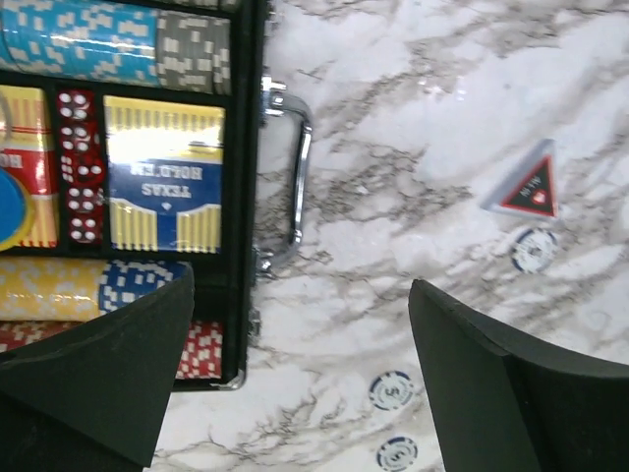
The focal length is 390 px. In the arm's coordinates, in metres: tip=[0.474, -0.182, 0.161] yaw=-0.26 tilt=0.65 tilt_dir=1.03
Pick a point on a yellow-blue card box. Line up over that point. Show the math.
Yellow-blue card box: at (164, 187)
Where the gripper would land: (269, 219)
Error right in the picture: about -0.064 m
Error up in the picture: about 0.028 m
Picture right, in the arm's axes = (cos(yaw), sin(yaw)) = (cos(-0.26), sin(-0.26)) = (0.966, -0.257)
Picture up, in the arm's axes = (-sin(yaw), cos(yaw)) = (0.257, 0.966)
Move = error right * picture right + error up * picture up = -0.064 * (0.966, -0.257) + 0.028 * (0.257, 0.966) = (-0.055, 0.043) m
Target = tip + move = (0.474, -0.182) + (-0.055, 0.043) = (0.419, -0.139) m
Distance to move = sqrt((-0.055)^2 + 0.043^2) = 0.070 m
Already lined up (within 0.02 m)? 0.070 >= 0.02, so no
